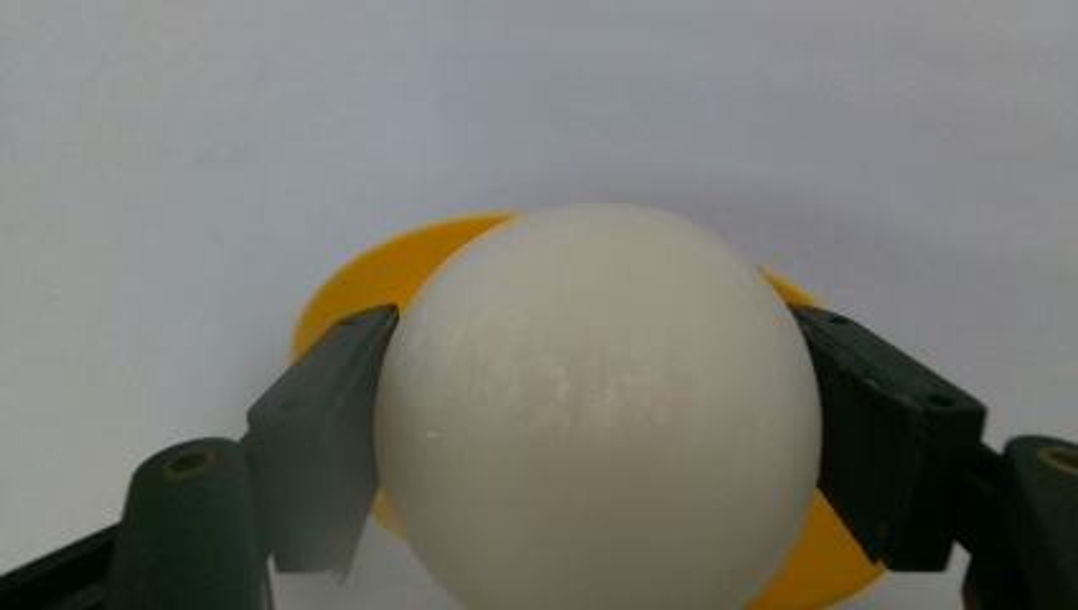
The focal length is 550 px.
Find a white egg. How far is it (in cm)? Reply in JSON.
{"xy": [596, 420], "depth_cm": 6.4}
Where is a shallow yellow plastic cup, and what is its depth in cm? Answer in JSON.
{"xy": [380, 278], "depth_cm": 12.9}
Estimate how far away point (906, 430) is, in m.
0.066
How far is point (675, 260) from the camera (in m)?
0.074
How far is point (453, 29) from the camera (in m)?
0.211
